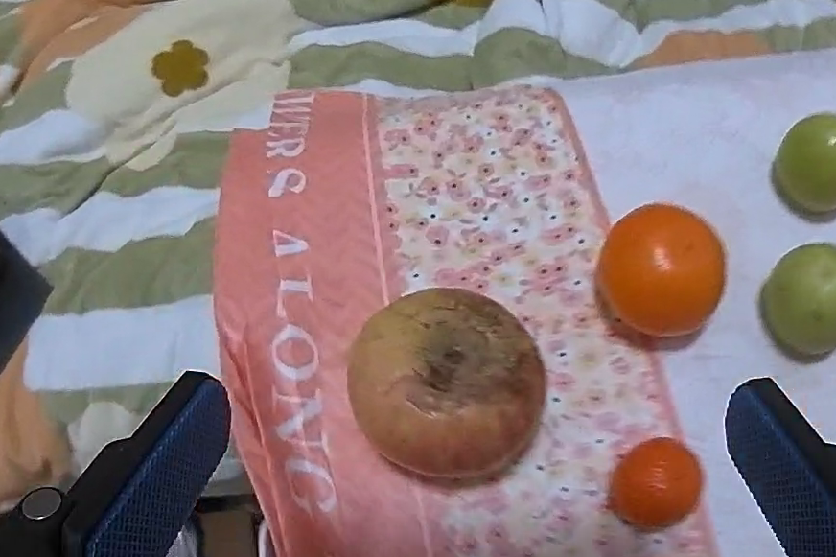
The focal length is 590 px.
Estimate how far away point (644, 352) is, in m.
0.258
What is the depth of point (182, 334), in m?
0.444
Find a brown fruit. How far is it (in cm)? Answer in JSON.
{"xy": [445, 375], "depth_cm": 18.9}
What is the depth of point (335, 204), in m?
0.289
